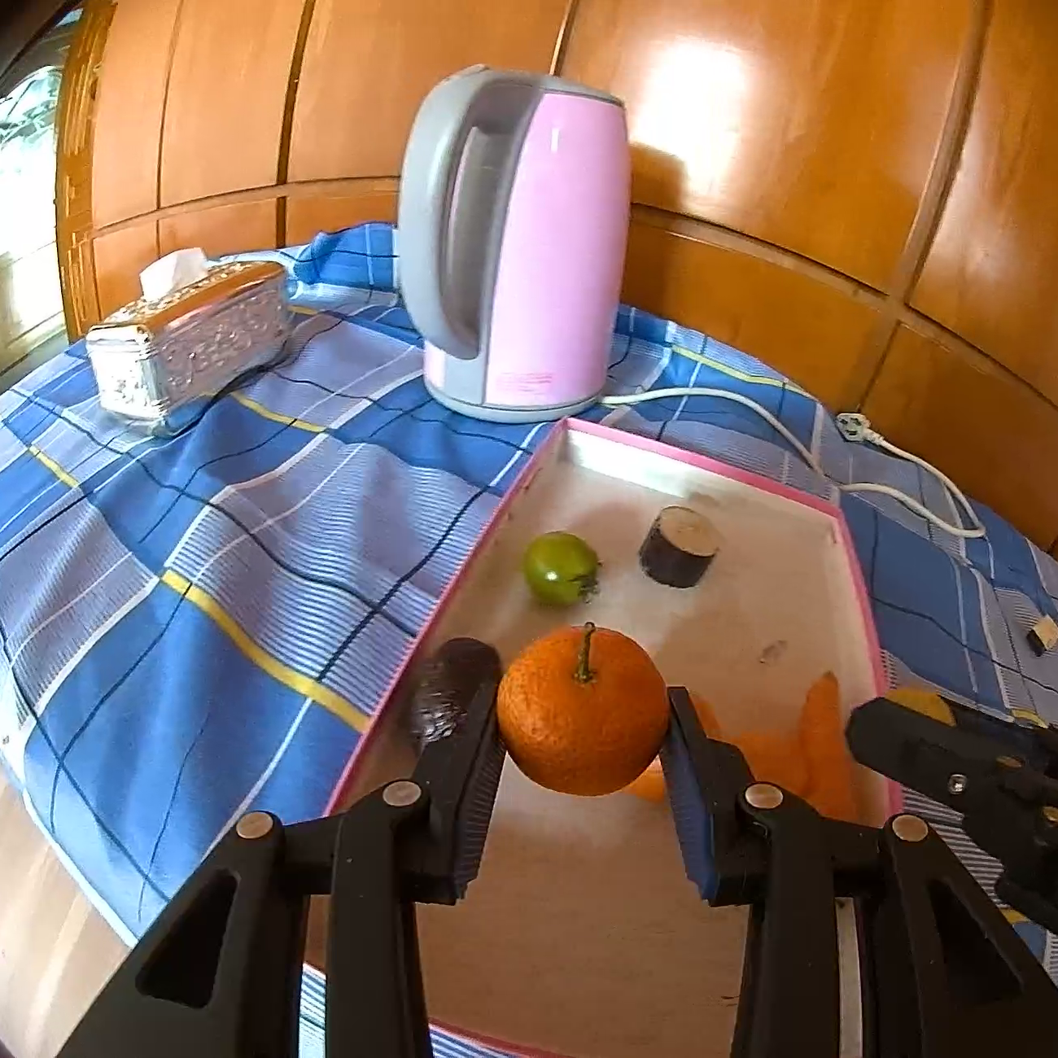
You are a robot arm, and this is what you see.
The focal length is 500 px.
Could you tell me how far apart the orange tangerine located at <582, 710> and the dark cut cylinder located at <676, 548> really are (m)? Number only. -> 0.149
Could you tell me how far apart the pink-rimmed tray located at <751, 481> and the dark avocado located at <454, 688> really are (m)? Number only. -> 0.222
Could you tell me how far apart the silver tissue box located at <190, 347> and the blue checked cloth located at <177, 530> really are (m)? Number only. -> 0.165
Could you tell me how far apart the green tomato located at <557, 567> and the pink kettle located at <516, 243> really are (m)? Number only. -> 0.195
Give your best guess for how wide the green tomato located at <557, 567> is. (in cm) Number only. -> 3.2
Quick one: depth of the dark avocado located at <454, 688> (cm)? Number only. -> 14.6
